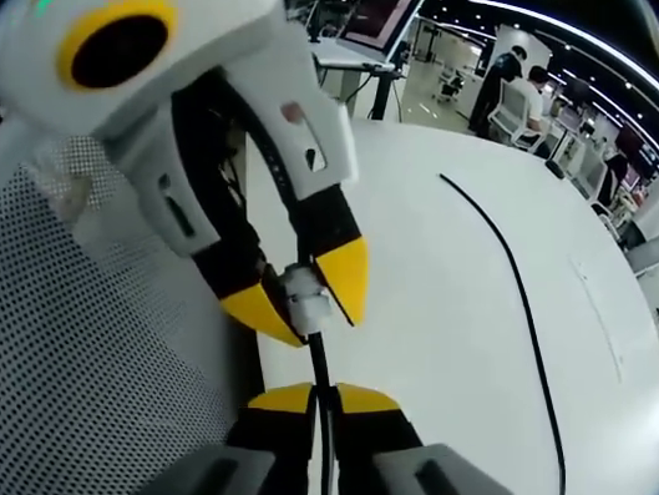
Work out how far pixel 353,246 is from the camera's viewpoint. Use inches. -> 4.1
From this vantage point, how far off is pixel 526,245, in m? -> 0.369
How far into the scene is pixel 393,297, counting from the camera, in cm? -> 26.4
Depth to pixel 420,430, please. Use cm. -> 17.6
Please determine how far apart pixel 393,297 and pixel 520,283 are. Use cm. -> 21.4
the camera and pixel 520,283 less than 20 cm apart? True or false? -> false
